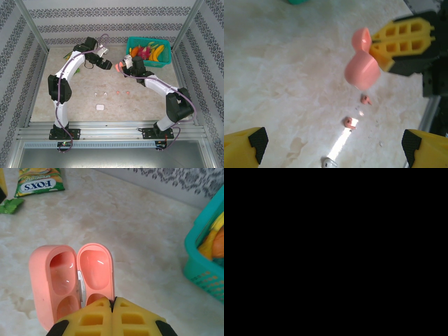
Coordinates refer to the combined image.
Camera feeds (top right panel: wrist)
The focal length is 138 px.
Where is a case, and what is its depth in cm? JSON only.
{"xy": [362, 68], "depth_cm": 11.8}
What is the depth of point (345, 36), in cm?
35.5
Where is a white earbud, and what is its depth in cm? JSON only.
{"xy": [328, 162], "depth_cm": 27.2}
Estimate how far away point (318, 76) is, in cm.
30.5
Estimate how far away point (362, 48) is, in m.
0.126
